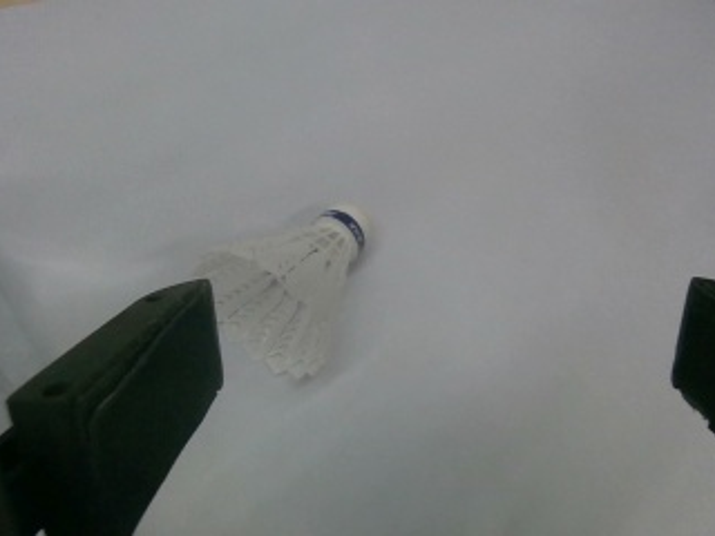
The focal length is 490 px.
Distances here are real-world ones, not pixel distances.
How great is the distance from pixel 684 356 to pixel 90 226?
226 millimetres

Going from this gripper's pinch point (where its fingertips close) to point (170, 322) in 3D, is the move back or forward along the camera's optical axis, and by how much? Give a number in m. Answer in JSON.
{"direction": "back", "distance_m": 0.032}

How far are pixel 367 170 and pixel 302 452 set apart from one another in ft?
0.474

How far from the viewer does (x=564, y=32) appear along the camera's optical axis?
1.122ft

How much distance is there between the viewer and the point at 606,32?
1.157 ft

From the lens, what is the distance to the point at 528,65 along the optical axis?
1.050ft

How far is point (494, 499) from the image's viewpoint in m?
0.210

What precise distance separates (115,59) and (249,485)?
21.7 centimetres

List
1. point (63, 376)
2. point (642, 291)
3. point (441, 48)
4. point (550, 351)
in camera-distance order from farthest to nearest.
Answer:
point (441, 48) → point (642, 291) → point (550, 351) → point (63, 376)

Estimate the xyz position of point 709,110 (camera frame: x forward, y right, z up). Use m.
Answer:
(0.345, 0.268, 0.120)

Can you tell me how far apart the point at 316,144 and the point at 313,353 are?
11.3 centimetres

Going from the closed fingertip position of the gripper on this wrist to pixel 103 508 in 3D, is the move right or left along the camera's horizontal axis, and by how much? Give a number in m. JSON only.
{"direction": "left", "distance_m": 0.051}

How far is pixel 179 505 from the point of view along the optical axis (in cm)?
18.7

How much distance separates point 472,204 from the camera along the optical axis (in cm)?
26.7

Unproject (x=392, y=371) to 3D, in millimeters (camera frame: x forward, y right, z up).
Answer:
(223, 16, -48)

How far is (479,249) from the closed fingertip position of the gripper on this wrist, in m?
0.154

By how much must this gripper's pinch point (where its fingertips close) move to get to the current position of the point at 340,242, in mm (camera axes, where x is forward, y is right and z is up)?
(101, -27, 18)

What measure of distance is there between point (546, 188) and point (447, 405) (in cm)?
14.6

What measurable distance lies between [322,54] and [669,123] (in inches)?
9.82

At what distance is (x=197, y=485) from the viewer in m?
0.191

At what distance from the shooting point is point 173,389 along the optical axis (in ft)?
0.256

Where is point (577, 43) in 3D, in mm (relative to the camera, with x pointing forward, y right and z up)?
(340, 161, 164)

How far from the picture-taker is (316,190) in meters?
0.250

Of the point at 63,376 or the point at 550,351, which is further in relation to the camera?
the point at 550,351

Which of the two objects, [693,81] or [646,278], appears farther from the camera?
[693,81]

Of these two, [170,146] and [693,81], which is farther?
[693,81]

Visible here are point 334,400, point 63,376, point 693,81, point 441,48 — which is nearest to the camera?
point 63,376
